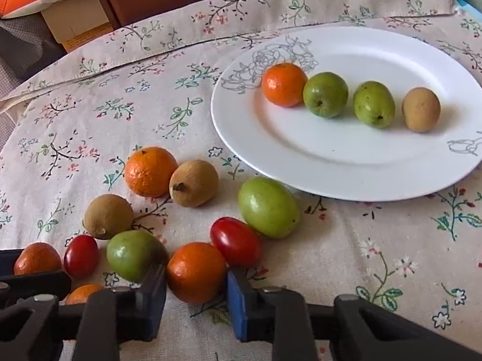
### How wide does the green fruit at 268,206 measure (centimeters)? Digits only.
3.5

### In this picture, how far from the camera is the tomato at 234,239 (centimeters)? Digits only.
16.7

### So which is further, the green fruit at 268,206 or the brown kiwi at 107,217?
brown kiwi

